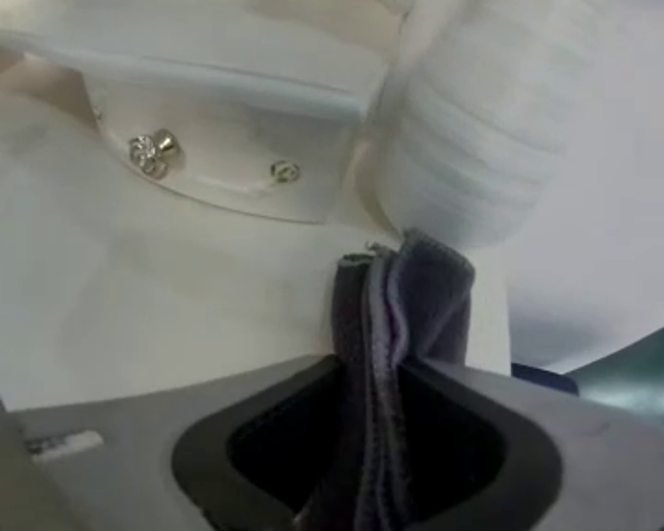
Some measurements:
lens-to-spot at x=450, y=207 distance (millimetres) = 120
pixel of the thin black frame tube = not visible
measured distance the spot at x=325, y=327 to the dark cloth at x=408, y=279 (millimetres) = 48
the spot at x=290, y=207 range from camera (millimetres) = 143
